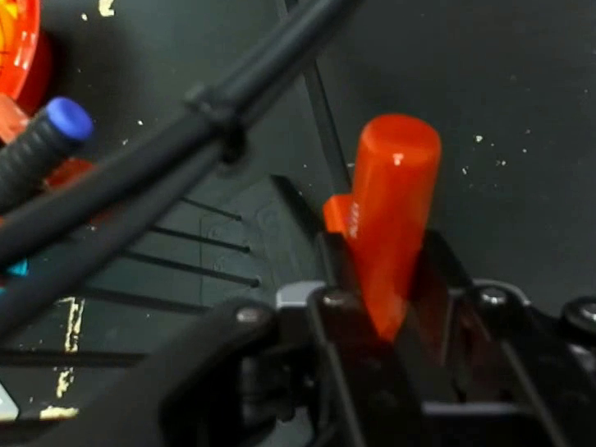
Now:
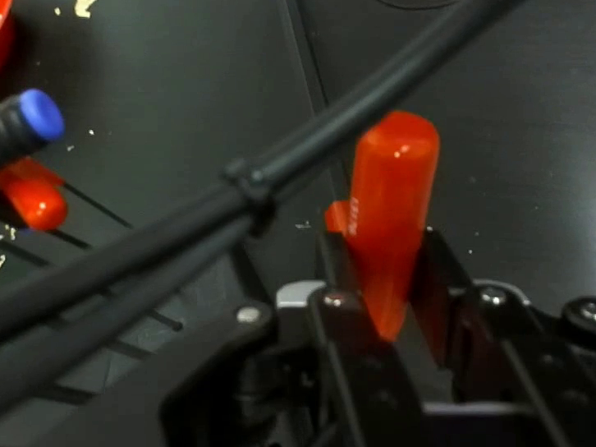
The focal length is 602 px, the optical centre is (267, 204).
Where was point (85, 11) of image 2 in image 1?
[109, 10]
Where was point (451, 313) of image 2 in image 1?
on the gripper
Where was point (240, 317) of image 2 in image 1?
on the gripper
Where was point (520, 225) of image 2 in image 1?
[571, 113]
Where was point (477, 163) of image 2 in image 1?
[514, 61]
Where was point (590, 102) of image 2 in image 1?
out of view
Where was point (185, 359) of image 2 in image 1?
on the gripper
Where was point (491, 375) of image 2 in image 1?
on the gripper
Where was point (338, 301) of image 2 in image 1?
on the gripper
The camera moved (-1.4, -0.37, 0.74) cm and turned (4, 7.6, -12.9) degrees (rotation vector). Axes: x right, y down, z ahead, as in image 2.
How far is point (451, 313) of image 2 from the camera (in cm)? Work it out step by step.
Same point in image 1: it moves with the camera, so can't triangulate
Depth by eye ≈ 13.5 cm
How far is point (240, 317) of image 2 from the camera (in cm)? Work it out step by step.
Same point in image 1: it moves with the camera, so can't triangulate
Depth by eye ≈ 11.8 cm
